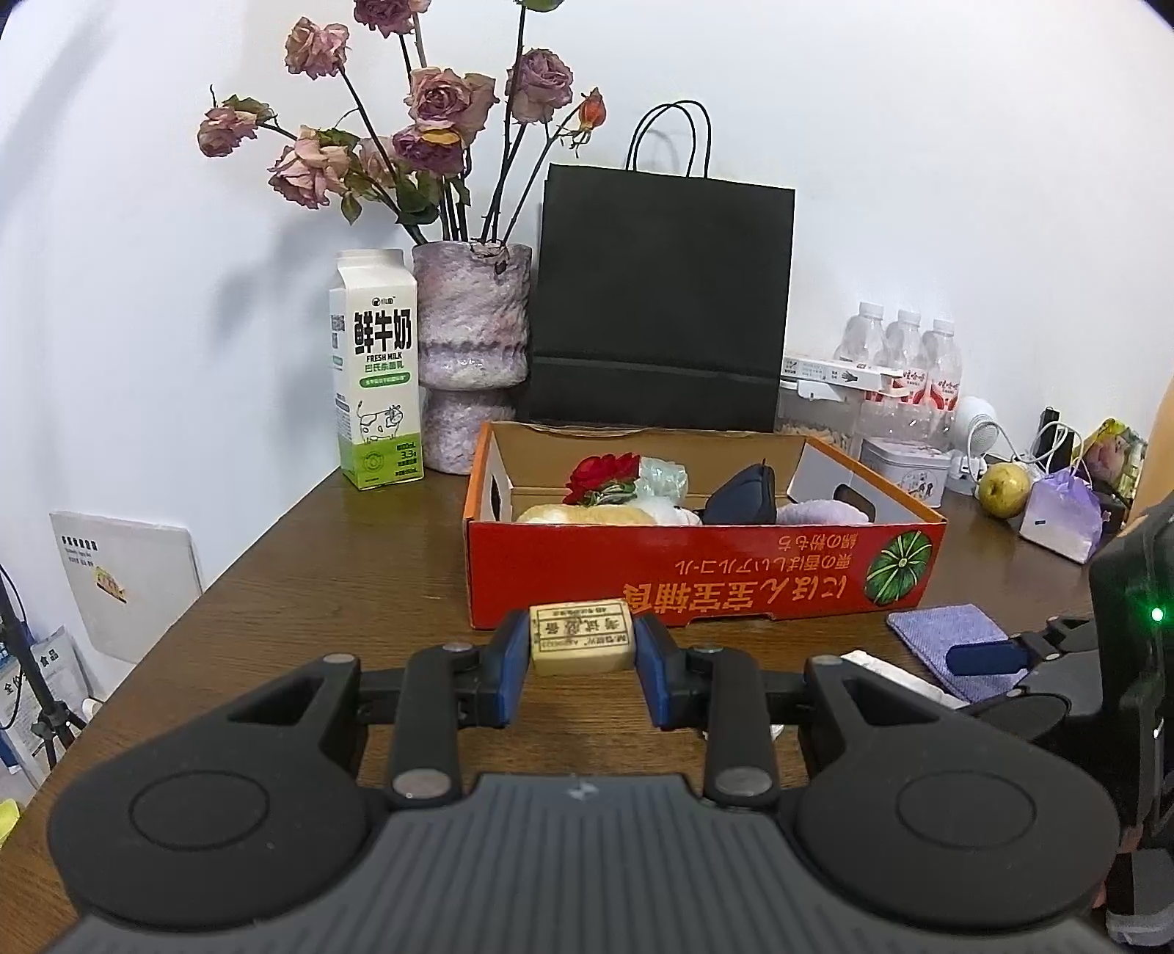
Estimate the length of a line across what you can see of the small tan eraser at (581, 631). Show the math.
Actual size ≈ 1.9 cm
Edges: (579, 602), (584, 673)
Size in pixels = sqrt((584 - 579)^2 + (673 - 602)^2) = 71 px
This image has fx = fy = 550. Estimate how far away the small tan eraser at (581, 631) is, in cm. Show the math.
Distance from the camera = focal length * actual size / size in pixels = 550 * 1.9 / 71 = 14.7 cm
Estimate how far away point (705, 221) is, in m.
0.477
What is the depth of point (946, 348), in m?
0.592
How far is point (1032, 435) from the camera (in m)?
0.663
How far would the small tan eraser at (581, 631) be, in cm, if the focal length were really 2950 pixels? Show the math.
Distance from the camera = focal length * actual size / size in pixels = 2950 * 1.9 / 71 = 78.9 cm
